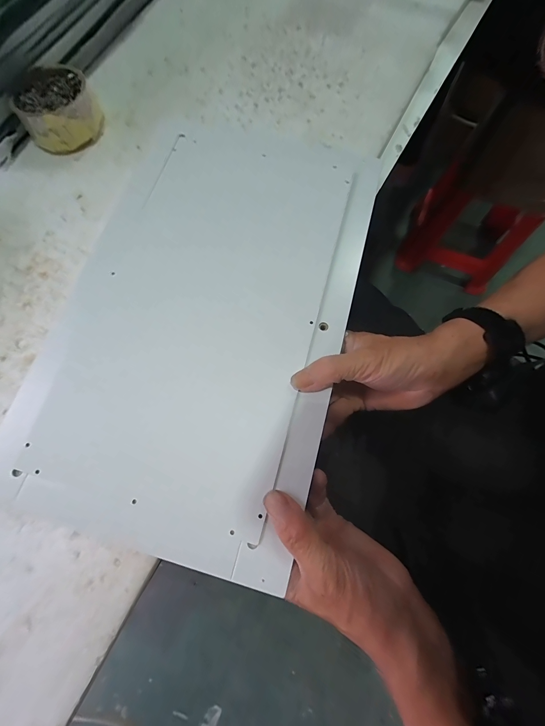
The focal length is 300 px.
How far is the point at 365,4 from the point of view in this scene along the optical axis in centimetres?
45.9

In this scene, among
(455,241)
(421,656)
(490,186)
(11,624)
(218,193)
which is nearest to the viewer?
(421,656)

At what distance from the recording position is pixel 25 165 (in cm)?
35.6

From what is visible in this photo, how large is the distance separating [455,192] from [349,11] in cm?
112.0

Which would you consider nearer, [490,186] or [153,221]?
[153,221]

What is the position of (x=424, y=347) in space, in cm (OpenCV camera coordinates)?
(12.9, -1.2, 25.2)

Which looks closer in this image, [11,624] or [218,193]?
[11,624]

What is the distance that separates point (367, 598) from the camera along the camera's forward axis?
0.636 ft

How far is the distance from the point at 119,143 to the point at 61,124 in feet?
0.186

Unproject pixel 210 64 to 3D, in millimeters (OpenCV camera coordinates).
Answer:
(-80, -391, 403)

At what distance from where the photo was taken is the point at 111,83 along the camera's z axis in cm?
39.7

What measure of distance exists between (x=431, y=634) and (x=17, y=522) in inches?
12.59

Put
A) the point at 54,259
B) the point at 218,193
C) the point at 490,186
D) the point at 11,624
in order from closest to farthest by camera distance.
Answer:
the point at 11,624 < the point at 54,259 < the point at 218,193 < the point at 490,186

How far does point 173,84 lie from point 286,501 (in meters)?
0.512

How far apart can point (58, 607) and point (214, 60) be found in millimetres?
614

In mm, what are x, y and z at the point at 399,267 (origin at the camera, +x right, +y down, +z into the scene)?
(585, -432, 1375)

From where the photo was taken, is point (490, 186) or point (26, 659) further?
point (490, 186)

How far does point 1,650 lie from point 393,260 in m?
1.522

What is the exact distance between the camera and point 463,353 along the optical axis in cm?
25.4

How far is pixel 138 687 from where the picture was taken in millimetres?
854

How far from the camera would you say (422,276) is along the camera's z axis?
1.368 m

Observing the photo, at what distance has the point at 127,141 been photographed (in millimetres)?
364

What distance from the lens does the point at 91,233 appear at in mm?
319
